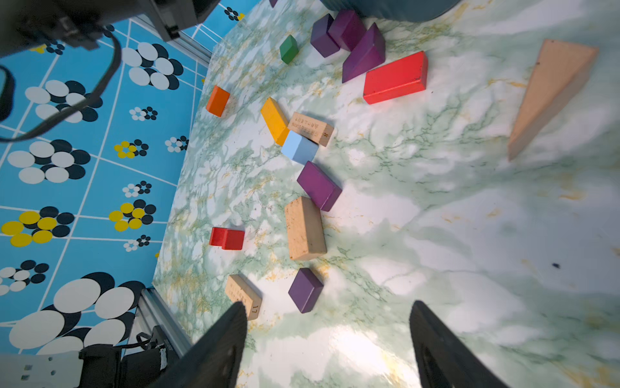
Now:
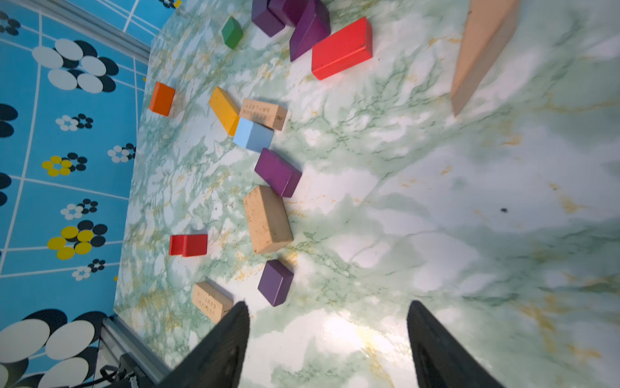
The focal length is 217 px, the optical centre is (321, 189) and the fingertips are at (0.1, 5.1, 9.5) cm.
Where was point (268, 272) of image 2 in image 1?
[299, 278]
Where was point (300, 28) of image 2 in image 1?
[356, 54]
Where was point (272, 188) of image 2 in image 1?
[312, 200]
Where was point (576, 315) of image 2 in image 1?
out of view
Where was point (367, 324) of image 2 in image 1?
[393, 351]
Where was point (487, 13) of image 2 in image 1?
[557, 67]
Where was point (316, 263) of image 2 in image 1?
[347, 279]
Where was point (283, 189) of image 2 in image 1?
[323, 203]
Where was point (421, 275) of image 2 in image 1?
[456, 314]
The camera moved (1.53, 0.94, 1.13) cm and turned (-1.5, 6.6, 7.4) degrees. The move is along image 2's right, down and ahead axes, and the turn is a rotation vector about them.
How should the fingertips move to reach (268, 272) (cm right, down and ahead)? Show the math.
In image 1: (299, 278)
Lens distortion: small
With the camera's turn undone = (299, 278) rotated by (1.5, -6.6, -7.4) degrees = (285, 276)
Shift in x = 285 − 268 = 17 px
Pixels from centre = 285 − 321 = -36 px
Depth = (focal length × move right − pixels from centre × move ahead) / shift = (217 × 1.53 − (-36) × 1.13) / 17 = (332.01 − (-40.68)) / 17 = 372.69 / 17 = 21.9 cm
Right of the camera ≈ -5.5 cm
Down from the camera ≈ 7.7 cm
From the fingertips = (right, down, depth) − fingertips = (-5.5, 7.7, 21.9) − (0.1, 5.1, 9.5) = (-5.6, 2.6, 12.4) cm
Between the fingers? no
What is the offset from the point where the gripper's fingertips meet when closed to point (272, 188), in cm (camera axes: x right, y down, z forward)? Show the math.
In image 1: (312, 200)
Lens distortion: small
With the camera's turn undone = (312, 200) rotated by (1.5, -6.6, -7.4) degrees = (288, 197)
Shift in x = 288 − 272 = 16 px
Pixels from centre = 288 − 321 = -33 px
Depth = (focal length × move right − pixels from centre × move ahead) / shift = (217 × 1.53 − (-33) × 1.13) / 16 = (332.01 − (-37.29)) / 16 = 369.3 / 16 = 23.1 cm
Right of the camera = (x − centre x) × depth / focal length = (272 − 321) × 23.1 / 217 = -5.2 cm
Down from the camera = (y − centre y) × depth / focal length = (188 − 189) × 23.1 / 217 = -0.1 cm
From the fingertips = (right, down, depth) − fingertips = (-5.2, -0.1, 23.1) − (0.1, 5.1, 9.5) = (-5.3, -5.2, 13.6) cm
Between the fingers? no
